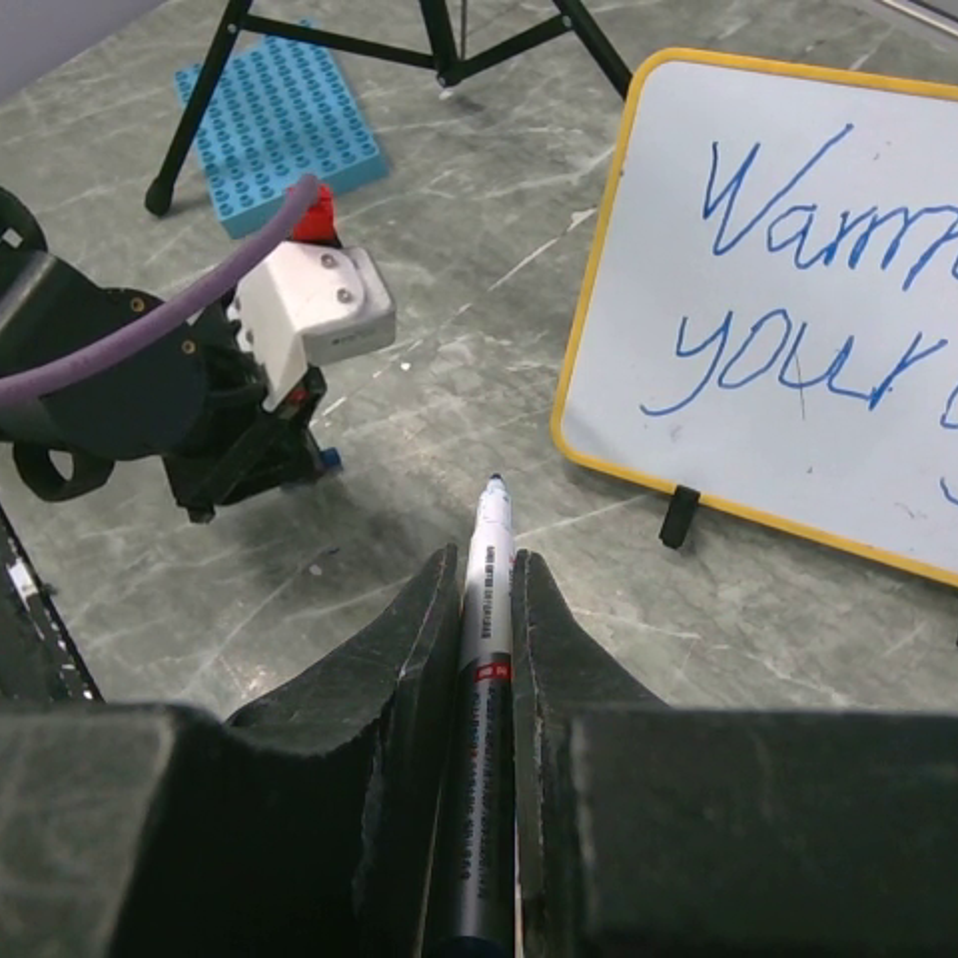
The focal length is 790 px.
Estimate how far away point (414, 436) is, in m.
0.479
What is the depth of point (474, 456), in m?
0.467
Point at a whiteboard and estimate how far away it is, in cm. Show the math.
Position in the image: (857, 328)
Endpoints: (843, 546), (908, 82)
Apparent size = sqrt((908 - 843)^2 + (546 - 82)^2) = 469 px
Physical size ≈ 21.3 cm
Depth = focal length * physical size / apparent size = 790 * 21.3 / 469 = 35.9 cm
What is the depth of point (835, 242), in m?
0.364
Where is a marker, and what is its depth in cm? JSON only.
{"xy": [472, 873], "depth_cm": 9.1}
